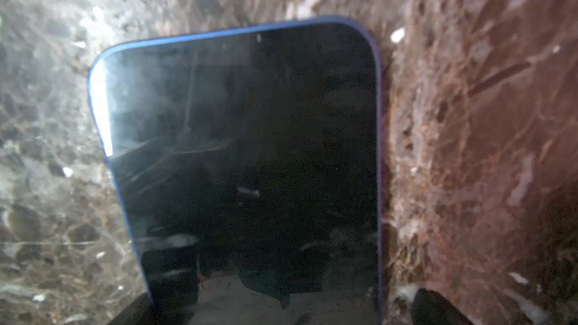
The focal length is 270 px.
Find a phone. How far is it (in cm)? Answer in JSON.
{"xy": [237, 117], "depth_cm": 6.8}
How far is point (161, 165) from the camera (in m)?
0.071
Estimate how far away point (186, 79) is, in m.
0.065
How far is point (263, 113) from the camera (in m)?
0.067
